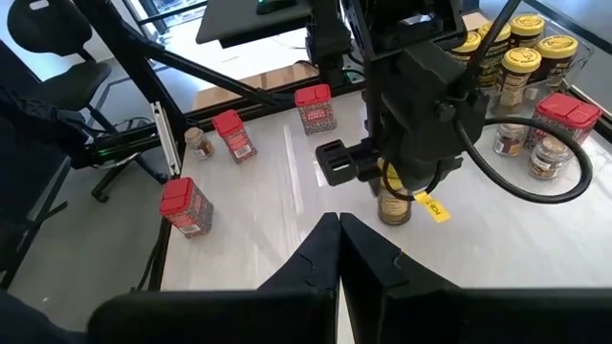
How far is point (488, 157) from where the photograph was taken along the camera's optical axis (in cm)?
50.1

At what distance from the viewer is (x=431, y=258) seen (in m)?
0.418

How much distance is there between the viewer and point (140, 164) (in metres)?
1.973

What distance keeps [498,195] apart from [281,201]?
13.31 inches

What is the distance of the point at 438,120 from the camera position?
21.9cm

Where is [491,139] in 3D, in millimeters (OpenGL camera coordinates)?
(303, 56, -521)

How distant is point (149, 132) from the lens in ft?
2.372

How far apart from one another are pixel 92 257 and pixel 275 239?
5.317ft

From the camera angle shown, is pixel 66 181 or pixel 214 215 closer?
pixel 214 215

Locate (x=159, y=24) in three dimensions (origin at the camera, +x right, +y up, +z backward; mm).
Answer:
(-1616, 1567, -3242)

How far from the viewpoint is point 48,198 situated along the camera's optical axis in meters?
2.053

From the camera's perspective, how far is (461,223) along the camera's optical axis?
1.445 ft

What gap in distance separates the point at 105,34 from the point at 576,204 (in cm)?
77.6

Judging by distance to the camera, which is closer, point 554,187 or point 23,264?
point 554,187

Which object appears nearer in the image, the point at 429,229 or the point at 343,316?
the point at 343,316

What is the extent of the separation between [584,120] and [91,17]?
752 mm

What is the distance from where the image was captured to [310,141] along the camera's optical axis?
0.617 meters

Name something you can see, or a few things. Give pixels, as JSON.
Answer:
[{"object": "yellow tag", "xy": [427, 204]}]
